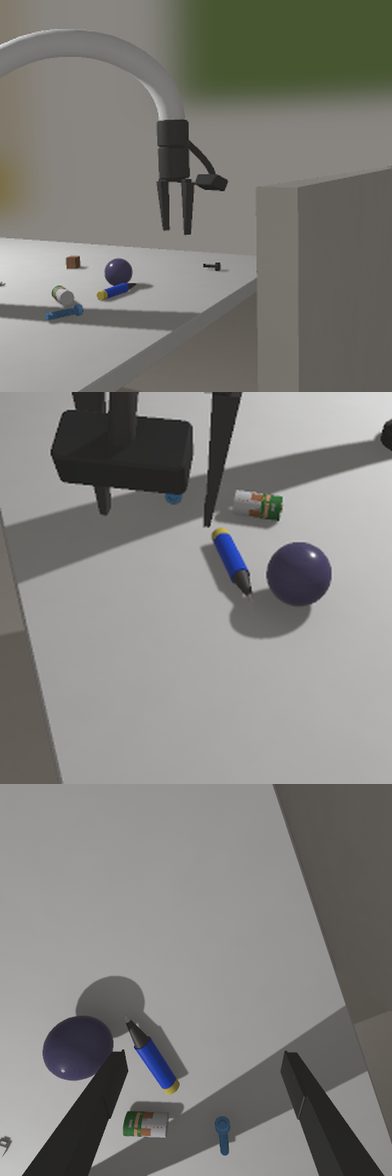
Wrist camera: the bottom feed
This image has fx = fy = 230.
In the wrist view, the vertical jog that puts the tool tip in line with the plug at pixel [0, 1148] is 266 millimeters down.
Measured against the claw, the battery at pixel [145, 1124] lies left.
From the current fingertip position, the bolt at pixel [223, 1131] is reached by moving 22 millimeters to the right, 208 millimeters down and 93 millimeters forward.
